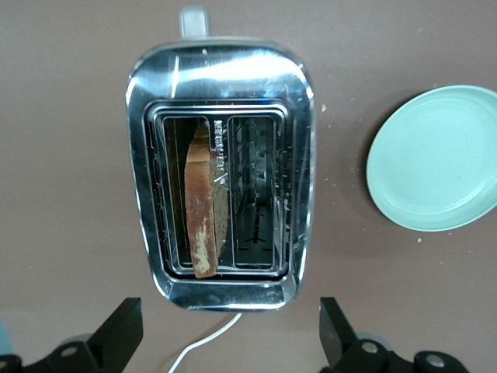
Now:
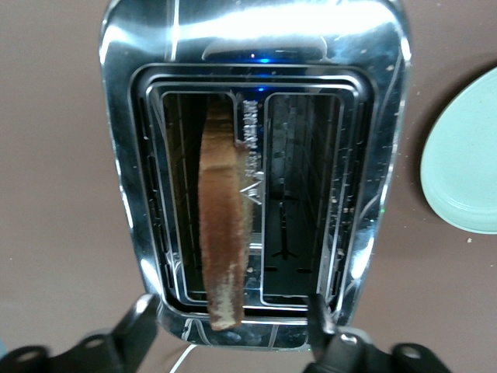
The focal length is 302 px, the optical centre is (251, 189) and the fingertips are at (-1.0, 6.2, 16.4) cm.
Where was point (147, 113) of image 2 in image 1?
[153, 130]
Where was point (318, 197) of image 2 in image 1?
[270, 188]
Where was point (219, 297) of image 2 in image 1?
[197, 242]
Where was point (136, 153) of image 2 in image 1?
[146, 156]
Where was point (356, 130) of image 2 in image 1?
[285, 138]
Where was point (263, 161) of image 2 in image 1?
[228, 159]
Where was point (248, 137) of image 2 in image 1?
[217, 144]
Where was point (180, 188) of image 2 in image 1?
[175, 185]
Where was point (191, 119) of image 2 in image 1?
[184, 140]
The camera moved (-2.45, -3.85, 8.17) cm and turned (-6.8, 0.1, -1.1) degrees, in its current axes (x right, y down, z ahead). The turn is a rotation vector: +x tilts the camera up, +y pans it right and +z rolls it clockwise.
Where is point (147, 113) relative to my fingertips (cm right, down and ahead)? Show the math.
Match in image 1: (153, 130)
Lens distortion: small
Corrected for the turn = (153, 130) rotated by (6.8, -0.1, 1.1) degrees = (151, 90)
Shift in y = 90 - 113 = -23 px
Pixels from centre = 90 - 189 = -99 px
Depth = (focal length × move down - pixels from centre × move ahead) / shift = (302 × (-3.85) - (-99) × 8.17) / (-23) = (-1162.7 - (-808.83)) / (-23) = -353.87 / (-23) = 15.4 cm
Right of the camera = (x - centre x) × depth / focal length = (147 - 251) × 15.4 / 302 = -5.3 cm
Down from the camera = (y - centre y) × depth / focal length = (113 - 189) × 15.4 / 302 = -3.9 cm
From the fingertips = (right, down, depth) - fingertips = (-5.3, -3.9, 15.4) - (-1.0, 6.2, 16.4) = (-4.3, -10.1, -1.0) cm
Between the fingers? no
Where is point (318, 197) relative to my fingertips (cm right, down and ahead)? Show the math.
Match in image 1: (270, 188)
Lens distortion: small
Corrected for the turn = (270, 188) rotated by (6.8, -0.1, 1.1) degrees = (270, 152)
Shift in x = 270 - 318 = -48 px
Pixels from centre = 270 - 251 = 19 px
Depth = (focal length × move right - pixels from centre × move ahead) / shift = (302 × (-2.45) - 19 × 8.17) / (-48) = (-739.9 - 155.23) / (-48) = -895.13 / (-48) = 18.6 cm
Right of the camera = (x - centre x) × depth / focal length = (318 - 251) × 18.6 / 302 = 4.1 cm
Down from the camera = (y - centre y) × depth / focal length = (197 - 189) × 18.6 / 302 = 0.5 cm
From the fingertips = (right, down, depth) - fingertips = (4.1, 0.5, 18.6) - (-1.0, 6.2, 16.4) = (5.1, -5.7, 2.2) cm
Between the fingers? no
